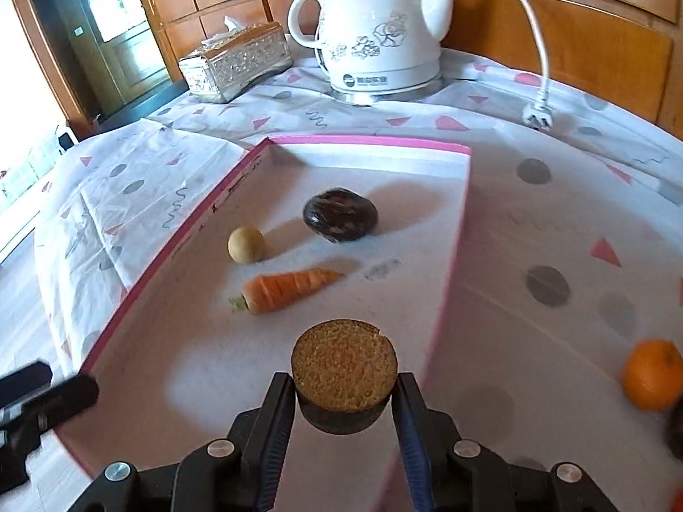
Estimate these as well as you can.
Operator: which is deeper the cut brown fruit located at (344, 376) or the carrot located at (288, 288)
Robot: carrot
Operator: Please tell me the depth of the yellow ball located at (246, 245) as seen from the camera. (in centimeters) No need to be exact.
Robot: 22
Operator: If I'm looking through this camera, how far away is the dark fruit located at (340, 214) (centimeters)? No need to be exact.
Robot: 21
